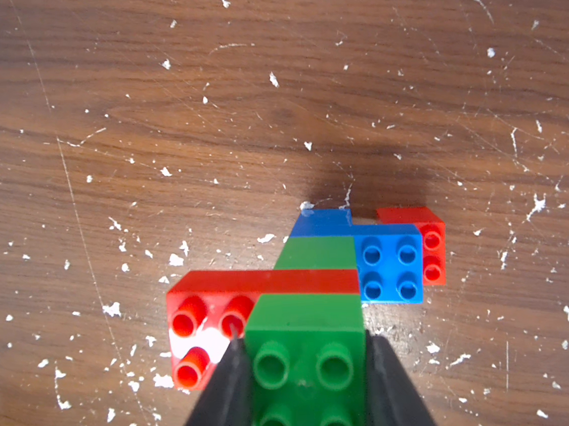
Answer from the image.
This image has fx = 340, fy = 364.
<question>Along the approach direction, how far must the gripper still advance to reach the green brick at (x=317, y=251) in m? Digits only.</question>
<answer>0.044</answer>
<question>How much left-right adjustment before the fingers are lined up with the green brick at (x=317, y=251) in m? Digits only. Positive means left.</question>
<answer>-0.007</answer>
